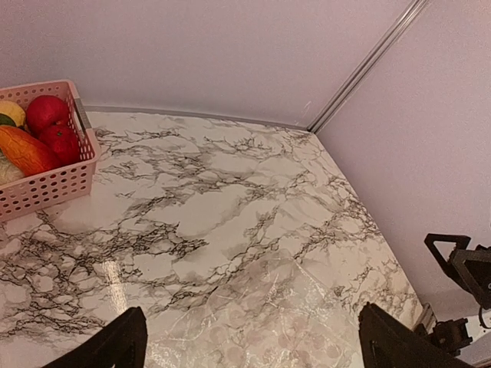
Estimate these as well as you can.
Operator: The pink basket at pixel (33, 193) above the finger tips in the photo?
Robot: Yes.
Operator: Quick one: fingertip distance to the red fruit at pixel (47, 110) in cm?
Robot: Roughly 43.0 centimetres.
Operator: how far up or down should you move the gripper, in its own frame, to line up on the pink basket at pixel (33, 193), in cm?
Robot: Down: 2.1 centimetres.
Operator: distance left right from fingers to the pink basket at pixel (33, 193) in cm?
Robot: Left: 28.1 centimetres.
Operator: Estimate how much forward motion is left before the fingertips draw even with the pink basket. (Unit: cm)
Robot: Roughly 16.4 centimetres.
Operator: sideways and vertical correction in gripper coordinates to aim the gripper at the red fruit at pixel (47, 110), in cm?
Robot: Left: 32.5 centimetres, up: 7.4 centimetres.
